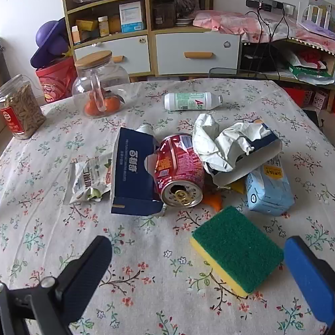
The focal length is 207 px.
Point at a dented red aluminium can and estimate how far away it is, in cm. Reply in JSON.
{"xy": [180, 176], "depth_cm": 22.2}
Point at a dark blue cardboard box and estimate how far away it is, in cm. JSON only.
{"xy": [133, 174], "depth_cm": 22.7}
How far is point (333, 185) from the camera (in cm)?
28.4
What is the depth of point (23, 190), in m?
0.265
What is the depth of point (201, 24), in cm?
70.8
